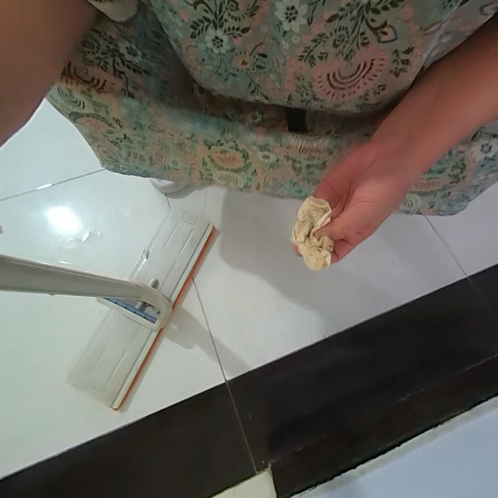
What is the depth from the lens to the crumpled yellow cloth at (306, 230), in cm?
22.7
